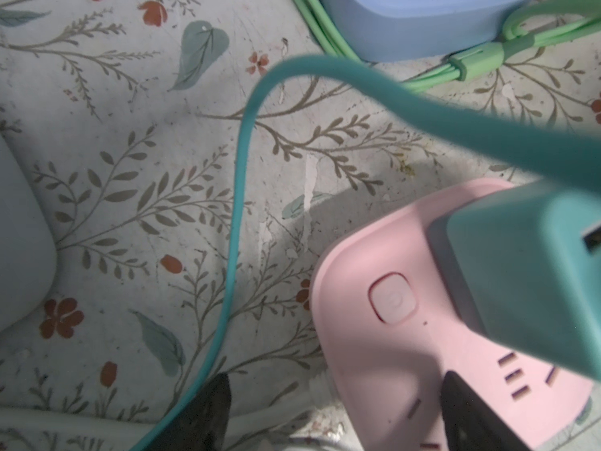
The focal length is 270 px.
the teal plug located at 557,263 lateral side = right
